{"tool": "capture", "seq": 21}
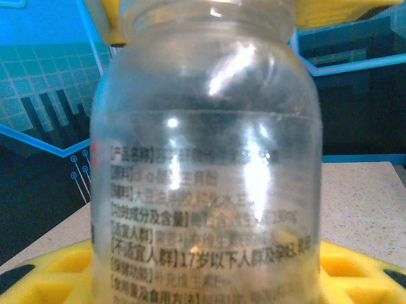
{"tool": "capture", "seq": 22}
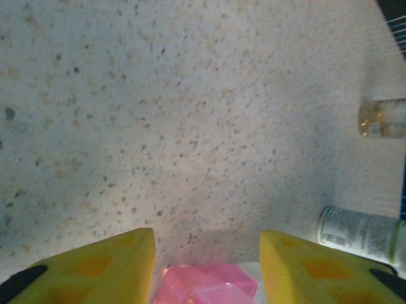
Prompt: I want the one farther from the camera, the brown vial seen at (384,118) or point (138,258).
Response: I'd go with the brown vial seen at (384,118).

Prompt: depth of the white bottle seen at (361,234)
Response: 22.9 cm.

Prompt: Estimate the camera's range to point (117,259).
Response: Estimated at 6.7 cm.

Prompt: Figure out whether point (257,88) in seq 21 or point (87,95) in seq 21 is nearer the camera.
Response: It's point (257,88) in seq 21.

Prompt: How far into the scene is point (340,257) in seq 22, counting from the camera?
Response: Close to 6.8 cm.

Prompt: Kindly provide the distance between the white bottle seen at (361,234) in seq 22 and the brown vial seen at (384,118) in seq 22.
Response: About 16.2 cm, straight-line.

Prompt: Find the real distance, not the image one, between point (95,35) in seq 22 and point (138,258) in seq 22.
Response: ~9.3 cm

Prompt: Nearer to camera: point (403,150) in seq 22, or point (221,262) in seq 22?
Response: Point (221,262) in seq 22 is the nearer one.

